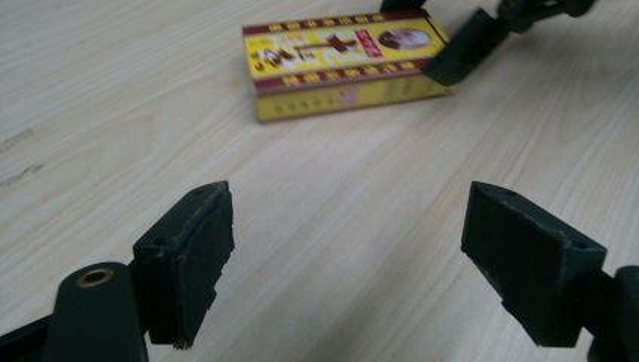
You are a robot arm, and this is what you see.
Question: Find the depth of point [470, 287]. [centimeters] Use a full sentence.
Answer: From the look of it, point [470, 287] is 14.0 centimeters from the camera.

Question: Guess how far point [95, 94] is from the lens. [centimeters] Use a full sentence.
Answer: From the look of it, point [95, 94] is 19.3 centimeters from the camera.

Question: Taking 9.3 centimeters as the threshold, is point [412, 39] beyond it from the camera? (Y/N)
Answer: Y

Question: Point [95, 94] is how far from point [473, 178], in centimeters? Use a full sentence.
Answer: A string stretched from point [473, 178] to point [95, 94] would measure 22.1 centimeters.

